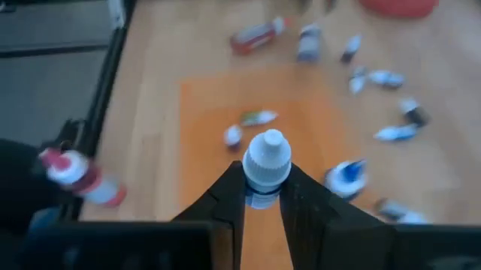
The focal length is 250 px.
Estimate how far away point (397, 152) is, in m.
0.326
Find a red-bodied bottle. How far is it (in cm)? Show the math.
Position in the image: (258, 34)
Opposite edges: (255, 25), (265, 43)
Span in the image = √((265 − 255)² + (43 − 25)²) = 21 px
Actual span ≈ 3.4 cm
Depth = focal length × actual span / span in the image = 250 × 3.4 / 21 = 40.5 cm
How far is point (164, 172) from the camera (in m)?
0.326
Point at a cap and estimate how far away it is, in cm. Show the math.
Position in the image: (266, 160)
Opposite edges: (243, 160), (290, 160)
Span in the image = 290 − 243 = 47 px
Actual span ≈ 1.7 cm
Depth = focal length × actual span / span in the image = 250 × 1.7 / 47 = 9.0 cm
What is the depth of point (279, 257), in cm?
26.8
